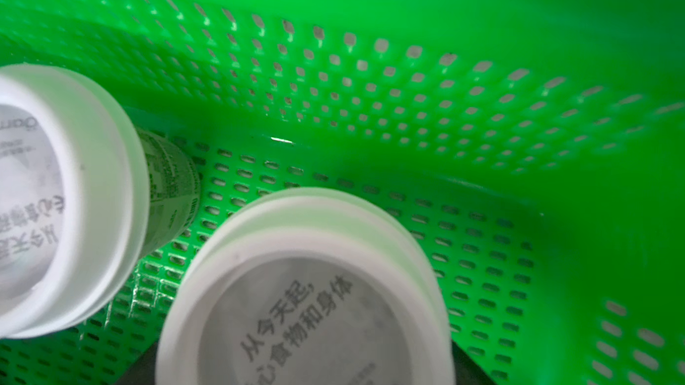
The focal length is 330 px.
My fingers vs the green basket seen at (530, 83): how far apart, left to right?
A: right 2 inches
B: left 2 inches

A

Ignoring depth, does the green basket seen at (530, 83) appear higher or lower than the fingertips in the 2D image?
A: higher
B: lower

A

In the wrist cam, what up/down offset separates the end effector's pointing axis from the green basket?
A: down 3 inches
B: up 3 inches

B

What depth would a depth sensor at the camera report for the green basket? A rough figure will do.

3 inches.

